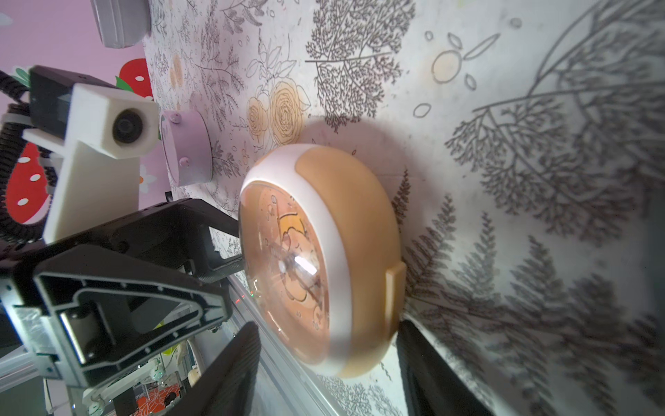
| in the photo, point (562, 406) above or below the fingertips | Below |
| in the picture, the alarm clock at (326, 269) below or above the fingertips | Above |
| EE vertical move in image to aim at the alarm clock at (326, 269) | Up |
